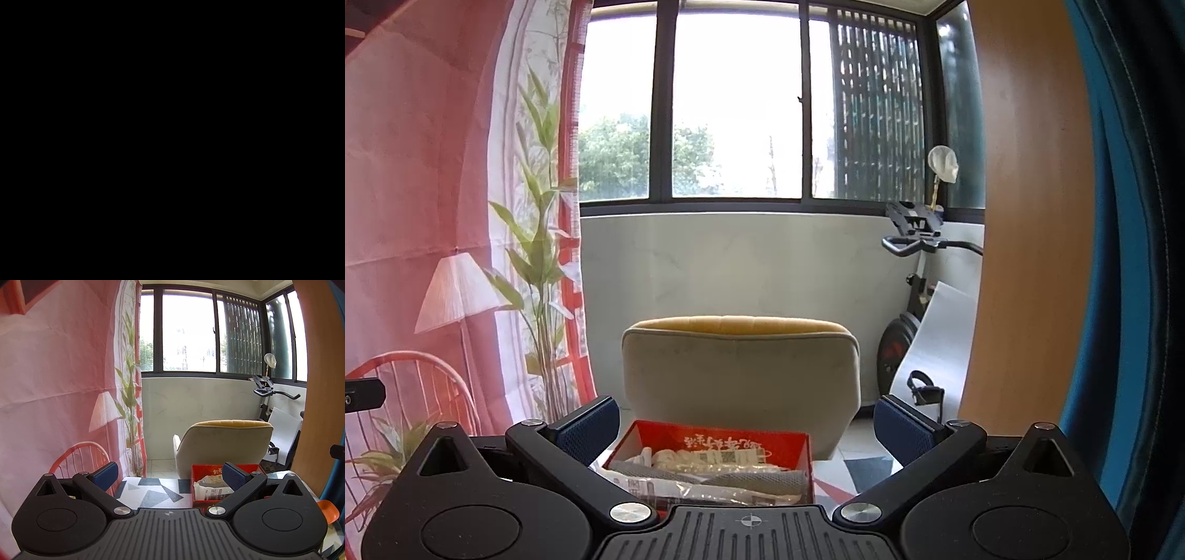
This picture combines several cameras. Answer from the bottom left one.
nearer item, the point at (186, 375) vs the point at (129, 427): point at (129, 427)
viewer distance to the pink printed curtain near (53, 371) (meters): 0.3
how much farther the point at (155, 312) is than the point at (225, 507) (meters): 1.6
farther item, the point at (233, 346) vs the point at (204, 471): point at (233, 346)
